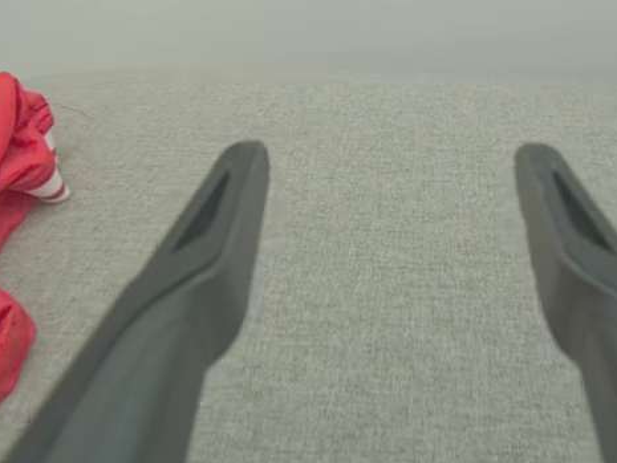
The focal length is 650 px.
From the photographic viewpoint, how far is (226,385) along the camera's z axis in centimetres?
22.6

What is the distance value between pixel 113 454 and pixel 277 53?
0.704 m

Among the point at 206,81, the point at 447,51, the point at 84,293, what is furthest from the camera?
the point at 447,51

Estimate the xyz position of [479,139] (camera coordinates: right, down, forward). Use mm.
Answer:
(89, -46, 328)

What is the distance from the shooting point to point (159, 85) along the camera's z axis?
418mm

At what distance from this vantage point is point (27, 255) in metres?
0.292

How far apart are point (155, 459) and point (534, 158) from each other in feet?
0.211

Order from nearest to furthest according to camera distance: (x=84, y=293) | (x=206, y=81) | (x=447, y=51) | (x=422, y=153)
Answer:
(x=84, y=293) → (x=422, y=153) → (x=206, y=81) → (x=447, y=51)

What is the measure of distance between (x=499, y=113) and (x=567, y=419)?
19.4 centimetres

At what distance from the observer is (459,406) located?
20.9 centimetres

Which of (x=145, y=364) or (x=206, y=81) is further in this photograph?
(x=206, y=81)

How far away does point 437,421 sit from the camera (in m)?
0.206

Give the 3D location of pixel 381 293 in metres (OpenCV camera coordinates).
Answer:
(0.028, 0.023, 0.248)

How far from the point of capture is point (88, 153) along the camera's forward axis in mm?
356

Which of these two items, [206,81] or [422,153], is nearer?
[422,153]

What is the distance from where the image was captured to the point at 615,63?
0.646m

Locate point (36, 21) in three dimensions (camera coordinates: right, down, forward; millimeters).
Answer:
(-317, -246, 784)

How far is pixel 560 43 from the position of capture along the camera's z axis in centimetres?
64.5

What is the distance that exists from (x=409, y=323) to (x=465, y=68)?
51.8 cm

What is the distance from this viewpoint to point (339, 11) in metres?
0.684

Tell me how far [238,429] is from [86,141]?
0.210m

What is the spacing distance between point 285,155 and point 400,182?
0.208 ft

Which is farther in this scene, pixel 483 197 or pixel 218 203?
pixel 483 197
